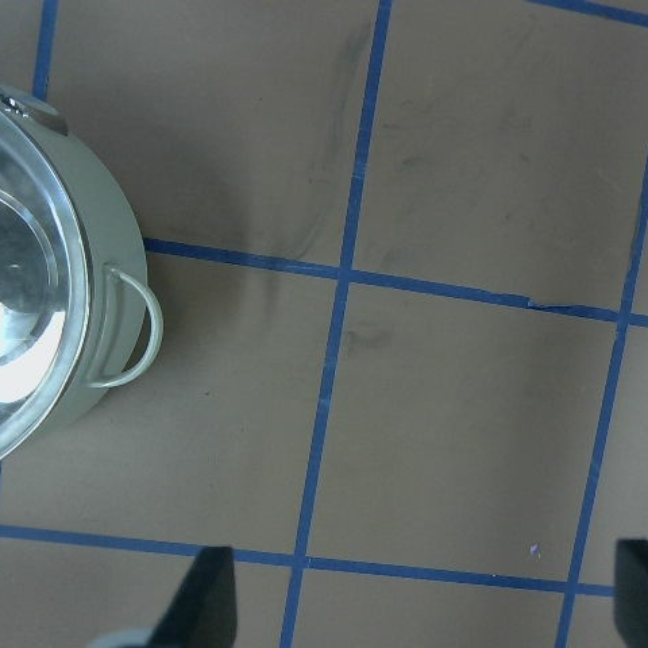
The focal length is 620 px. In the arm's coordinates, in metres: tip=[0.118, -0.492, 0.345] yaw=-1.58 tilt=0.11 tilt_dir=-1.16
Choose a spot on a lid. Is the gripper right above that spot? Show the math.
Lid: pixel (11, 250)
Spot straight below the gripper: (347, 376)
Gap right in the picture ≈ -0.219 m
Gap up in the picture ≈ 0.098 m
Picture right, in the arm's axes = (cos(yaw), sin(yaw)) = (cos(-1.58), sin(-1.58)) = (-0.009, -1.000)
Picture up, in the arm's axes = (-sin(yaw), cos(yaw)) = (1.000, -0.009)
Move = gap right × picture right + gap up × picture up = -0.219 × (-0.009, -1.000) + 0.098 × (1.000, -0.009) = (0.100, 0.218) m
Target = tip + move = (0.118, -0.492) + (0.100, 0.218) = (0.218, -0.274) m
Length of the move = √(0.100² + 0.218²) = 0.240 m
Lined up (within 0.02 m)? 0.240 ≥ 0.02, so no
